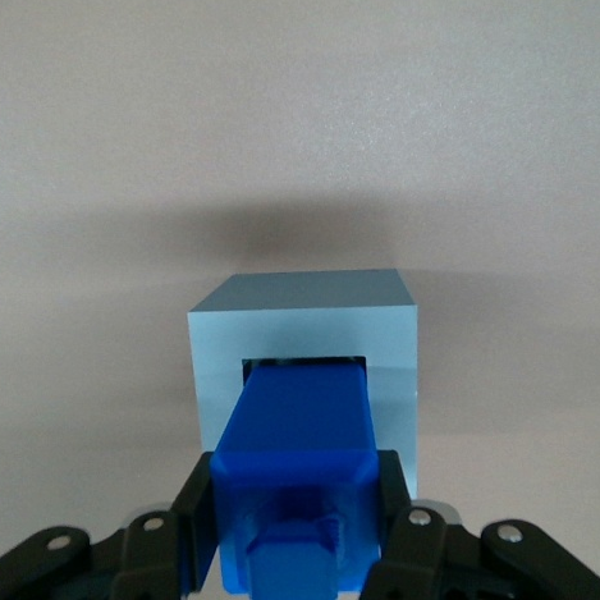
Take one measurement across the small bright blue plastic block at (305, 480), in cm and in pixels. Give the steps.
Real size ≈ 4.3 cm
Opposite edges: (213, 480), (376, 480)
Size in pixels = 376 - 213 = 163 px
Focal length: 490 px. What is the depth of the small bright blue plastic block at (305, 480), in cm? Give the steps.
Depth = focal length * real size / size in pixels = 490 * 4.3 / 163 = 12.9 cm
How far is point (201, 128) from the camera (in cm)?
25.3
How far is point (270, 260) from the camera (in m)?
0.268
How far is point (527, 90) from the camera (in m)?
0.245
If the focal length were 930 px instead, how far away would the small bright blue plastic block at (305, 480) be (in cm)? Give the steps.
Depth = focal length * real size / size in pixels = 930 * 4.3 / 163 = 24.5 cm
